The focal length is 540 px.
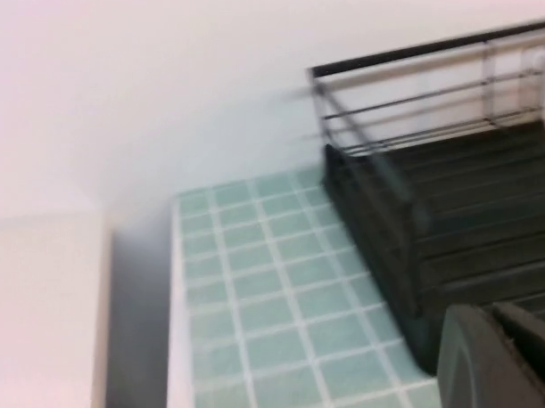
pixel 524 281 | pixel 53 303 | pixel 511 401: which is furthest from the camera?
pixel 53 303

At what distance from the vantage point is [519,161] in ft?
1.896

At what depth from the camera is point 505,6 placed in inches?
22.76

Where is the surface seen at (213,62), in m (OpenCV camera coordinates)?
(-0.060, -0.145, 0.557)

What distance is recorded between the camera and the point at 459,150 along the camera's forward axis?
0.615 meters

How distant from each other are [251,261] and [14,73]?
0.974 ft

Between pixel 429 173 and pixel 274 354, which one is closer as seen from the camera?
pixel 274 354

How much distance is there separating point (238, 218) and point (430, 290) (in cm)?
25.3

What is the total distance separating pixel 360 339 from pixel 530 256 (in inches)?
6.53

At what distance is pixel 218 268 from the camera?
1.652 ft

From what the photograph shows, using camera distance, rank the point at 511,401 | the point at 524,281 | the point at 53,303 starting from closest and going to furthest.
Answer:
the point at 511,401, the point at 524,281, the point at 53,303

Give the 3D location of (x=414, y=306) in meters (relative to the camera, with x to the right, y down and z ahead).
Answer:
(0.099, 0.072, 0.379)

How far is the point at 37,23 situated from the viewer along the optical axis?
517 millimetres

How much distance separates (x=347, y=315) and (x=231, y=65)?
0.937 feet

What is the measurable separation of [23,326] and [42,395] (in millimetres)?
91

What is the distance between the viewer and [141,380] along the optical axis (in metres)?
0.770

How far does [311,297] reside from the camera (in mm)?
454

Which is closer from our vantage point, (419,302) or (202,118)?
(419,302)

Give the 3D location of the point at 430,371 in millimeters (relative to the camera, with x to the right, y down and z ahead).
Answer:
(108, 115, 374)

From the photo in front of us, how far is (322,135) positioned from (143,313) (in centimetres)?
32.8

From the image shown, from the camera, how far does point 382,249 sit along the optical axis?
443 millimetres

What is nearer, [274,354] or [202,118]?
[274,354]

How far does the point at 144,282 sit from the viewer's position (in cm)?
68.7
